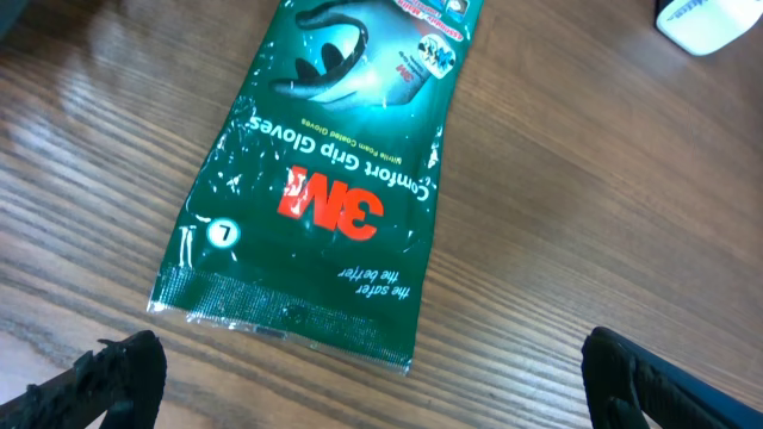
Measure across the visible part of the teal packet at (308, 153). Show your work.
True span ≈ 13.2 cm
Edges: (221, 133), (437, 185)
Span in pixels = √((437 - 221)² + (185 - 133)²) = 222 px
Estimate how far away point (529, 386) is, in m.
0.261
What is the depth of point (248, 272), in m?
0.201
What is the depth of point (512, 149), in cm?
30.5
